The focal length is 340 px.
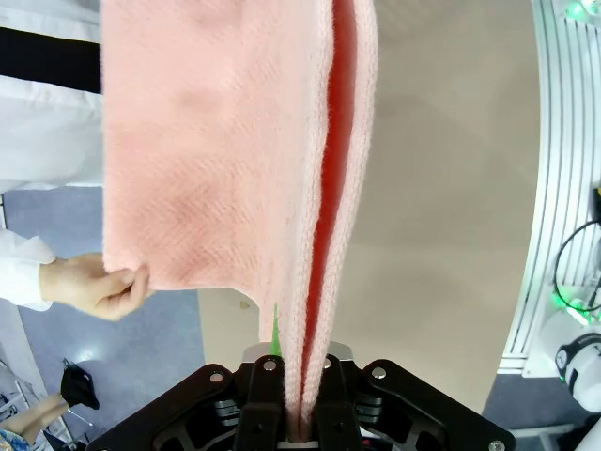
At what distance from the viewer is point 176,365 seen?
1899 millimetres

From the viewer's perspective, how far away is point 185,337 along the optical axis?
5.971ft

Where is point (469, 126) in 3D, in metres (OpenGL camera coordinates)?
(0.261, 0.161, -0.464)

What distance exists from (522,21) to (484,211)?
1.097 feet

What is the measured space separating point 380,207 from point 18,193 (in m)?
2.83

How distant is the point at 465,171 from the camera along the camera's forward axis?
481 millimetres

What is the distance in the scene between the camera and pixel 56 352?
2.31 meters

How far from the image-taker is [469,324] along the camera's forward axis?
1.738 feet

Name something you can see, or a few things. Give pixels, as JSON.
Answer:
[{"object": "towel", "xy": [225, 151]}]

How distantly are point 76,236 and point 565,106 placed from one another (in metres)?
2.47

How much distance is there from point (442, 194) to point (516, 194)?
0.13m

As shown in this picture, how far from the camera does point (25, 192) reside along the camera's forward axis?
2014 mm

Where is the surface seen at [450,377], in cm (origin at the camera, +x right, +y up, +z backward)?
(28.4, -27.6, -55.9)

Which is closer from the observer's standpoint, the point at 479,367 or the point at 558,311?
the point at 479,367

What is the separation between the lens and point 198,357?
6.003ft

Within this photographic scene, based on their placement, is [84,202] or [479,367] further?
[84,202]

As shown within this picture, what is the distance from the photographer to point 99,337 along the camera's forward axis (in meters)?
2.07

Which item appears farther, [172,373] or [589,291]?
[172,373]
